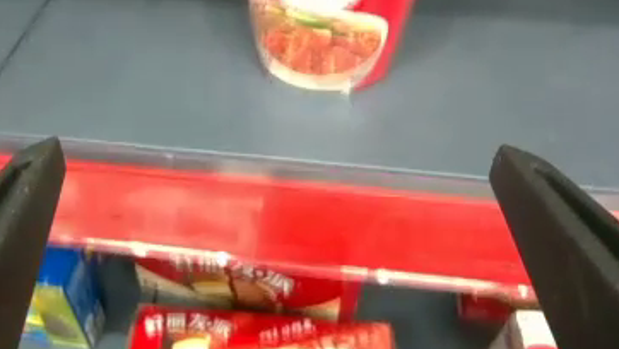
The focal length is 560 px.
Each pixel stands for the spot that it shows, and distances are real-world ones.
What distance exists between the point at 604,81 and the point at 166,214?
0.224m

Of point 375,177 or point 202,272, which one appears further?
point 202,272

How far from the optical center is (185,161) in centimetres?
24.3

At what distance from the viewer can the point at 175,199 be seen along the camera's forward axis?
0.801ft

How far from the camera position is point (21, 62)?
0.930 feet

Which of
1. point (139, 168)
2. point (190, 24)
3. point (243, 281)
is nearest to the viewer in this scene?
point (139, 168)

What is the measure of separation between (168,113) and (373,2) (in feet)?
0.346

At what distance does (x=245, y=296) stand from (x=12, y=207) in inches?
20.46

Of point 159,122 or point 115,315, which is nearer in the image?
point 159,122

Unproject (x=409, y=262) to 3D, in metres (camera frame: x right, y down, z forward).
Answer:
(0.043, 0.038, 0.254)

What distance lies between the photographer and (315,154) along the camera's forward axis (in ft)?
0.815

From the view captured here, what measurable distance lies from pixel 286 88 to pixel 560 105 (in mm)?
130

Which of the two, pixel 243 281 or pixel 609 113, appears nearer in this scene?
pixel 609 113

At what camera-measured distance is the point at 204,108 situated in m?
0.266

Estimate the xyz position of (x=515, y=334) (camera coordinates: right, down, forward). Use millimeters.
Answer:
(176, 138, 512)

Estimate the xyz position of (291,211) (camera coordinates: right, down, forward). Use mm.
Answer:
(-9, 15, 245)

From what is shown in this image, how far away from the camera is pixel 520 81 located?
29.3 cm

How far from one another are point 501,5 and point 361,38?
12.8cm

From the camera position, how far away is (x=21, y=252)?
93 millimetres

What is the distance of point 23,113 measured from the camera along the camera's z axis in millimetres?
257

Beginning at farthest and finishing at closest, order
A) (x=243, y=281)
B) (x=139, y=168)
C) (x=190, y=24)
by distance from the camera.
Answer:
(x=243, y=281)
(x=190, y=24)
(x=139, y=168)

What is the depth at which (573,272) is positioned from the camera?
0.321ft

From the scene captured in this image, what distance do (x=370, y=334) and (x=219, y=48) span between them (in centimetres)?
31.5
